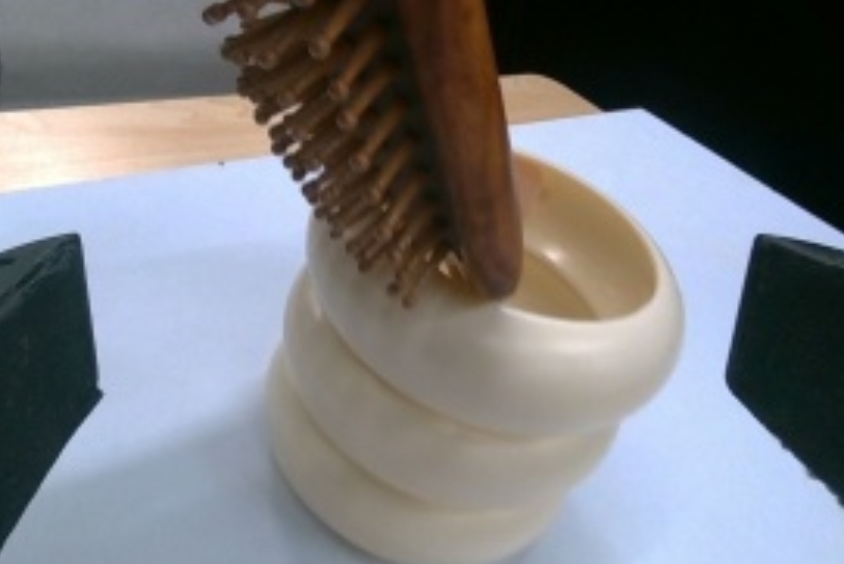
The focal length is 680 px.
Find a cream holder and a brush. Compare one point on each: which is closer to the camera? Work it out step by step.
Cream holder: pixel (453, 403), depth ~ 15.7 cm
Brush: pixel (359, 45), depth ~ 8.3 cm
Depths: 8.3 < 15.7
Answer: brush
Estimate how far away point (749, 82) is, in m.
1.015
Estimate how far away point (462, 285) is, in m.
0.151
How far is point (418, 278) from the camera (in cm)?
14.7
